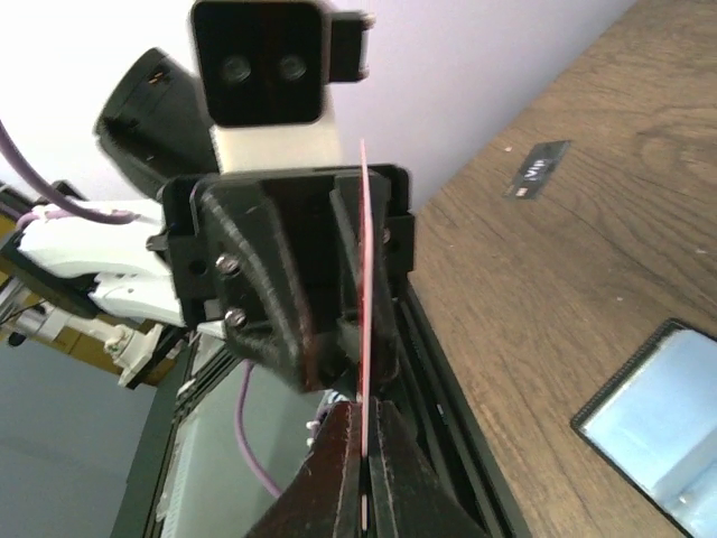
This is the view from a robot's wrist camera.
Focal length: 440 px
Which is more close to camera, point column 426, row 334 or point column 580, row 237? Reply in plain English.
point column 580, row 237
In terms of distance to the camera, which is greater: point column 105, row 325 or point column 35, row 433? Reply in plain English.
It's point column 35, row 433.
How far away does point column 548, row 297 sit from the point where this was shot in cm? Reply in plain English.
Its depth is about 39.3 centimetres.
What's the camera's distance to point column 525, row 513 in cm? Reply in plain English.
About 30.3 centimetres.
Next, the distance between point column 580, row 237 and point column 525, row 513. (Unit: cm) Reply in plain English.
Just about 24.3 centimetres.
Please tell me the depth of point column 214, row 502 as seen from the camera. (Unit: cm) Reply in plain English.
60.9 centimetres, roughly.
